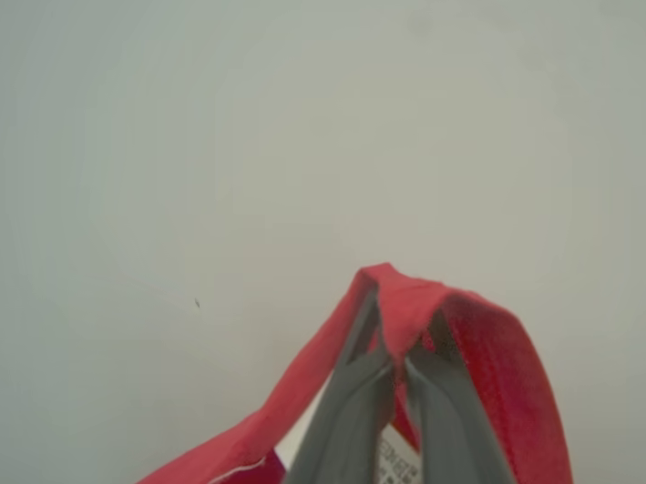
| viewer distance to the spot at column 347, row 180 | 0.413m |
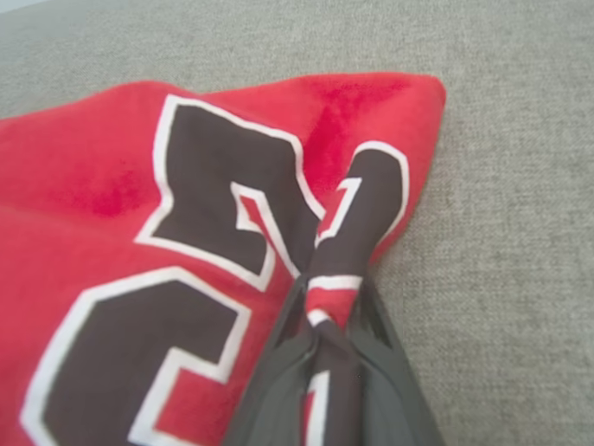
| viewer distance to the spot at column 203, row 30 | 0.209m |
